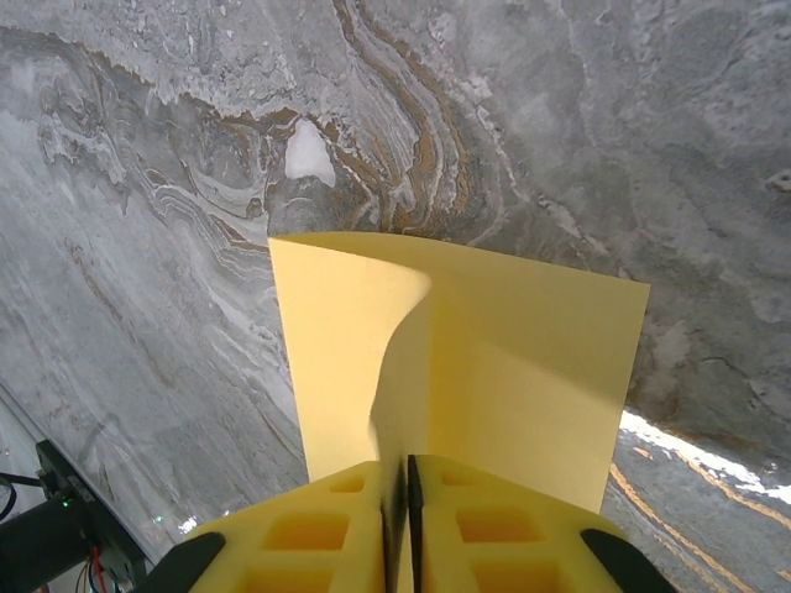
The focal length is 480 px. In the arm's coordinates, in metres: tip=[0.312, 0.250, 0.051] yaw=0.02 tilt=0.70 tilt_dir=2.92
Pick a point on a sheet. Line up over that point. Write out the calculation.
Sheet: pixel (532, 372)
Spot straight below the gripper: (488, 410)
Error right in the image ≈ 0.010 m
Error up in the image ≈ 0.013 m
Image right, in the arm's axes = (cos(yaw), sin(yaw)) = (cos(0.02), sin(0.02)) = (1.000, 0.020)
Image up, in the arm's axes = (-sin(yaw), cos(yaw)) = (-0.020, 1.000)
Move = error right · image right + error up · image up = 0.010 · (1.000, 0.020) + 0.013 · (-0.020, 1.000) = (0.010, 0.013) m
Target = tip + move = (0.312, 0.250) + (0.010, 0.013) = (0.322, 0.263) m
Length of the move = √(0.010² + 0.013²) = 0.016 m
Already lined up (within 0.02 m)? 0.016 < 0.02, so yes
